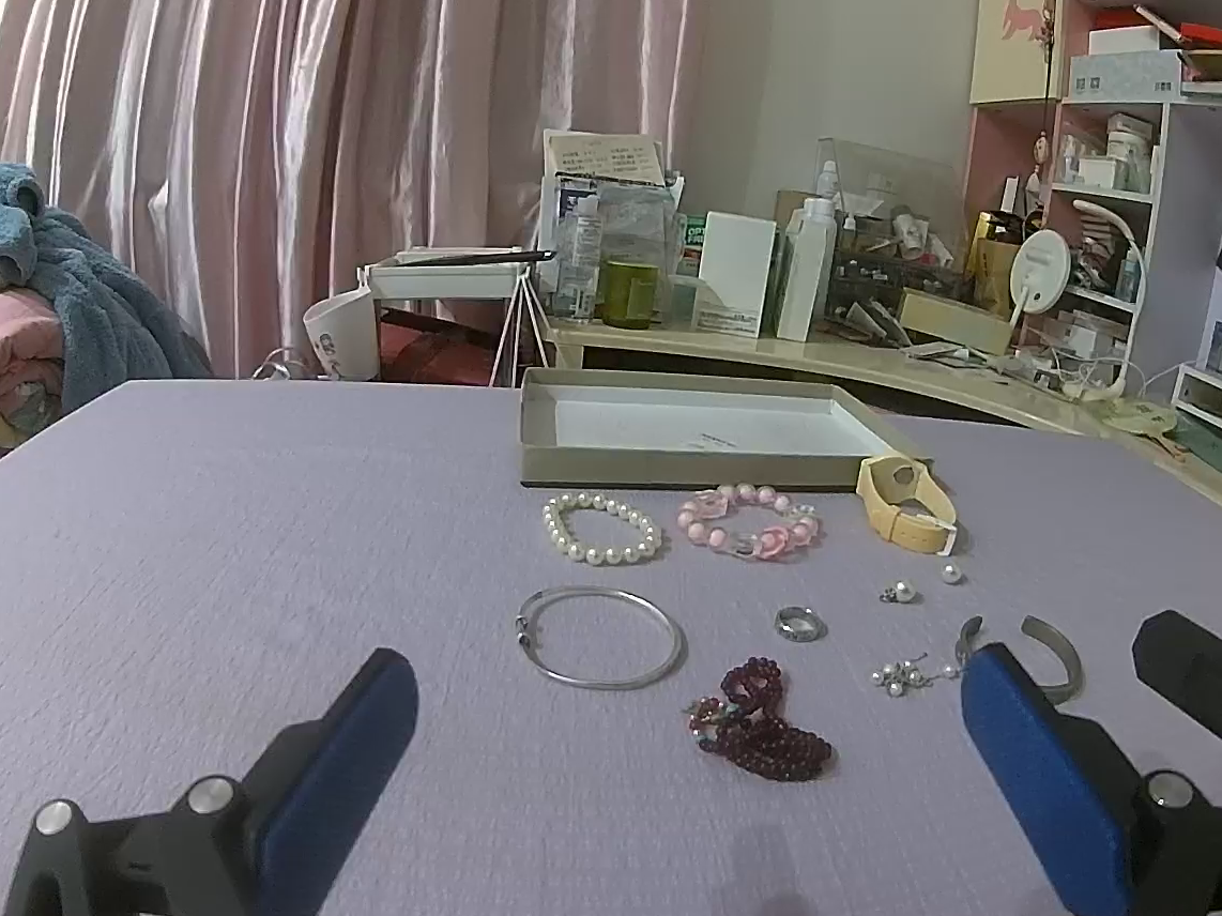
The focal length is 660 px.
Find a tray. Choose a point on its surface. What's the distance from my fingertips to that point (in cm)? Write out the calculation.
Where the fingertips would meet: at (692, 644), depth ≈ 13.1 cm
Tray: at (609, 428), depth ≈ 52.0 cm
Forward = object depth - fingertip depth = 52.0 - 13.1 = 38.9 cm
Right of the fingertips ≈ -6.7 cm
Down from the fingertips ≈ -7.0 cm
Distance = √(forward² + right² + down²) = √(38.9² + (-6.7)² + (-7.0)²) = 40.1 cm
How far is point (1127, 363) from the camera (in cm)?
93.1
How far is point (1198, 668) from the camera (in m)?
0.107
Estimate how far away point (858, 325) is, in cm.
113.4
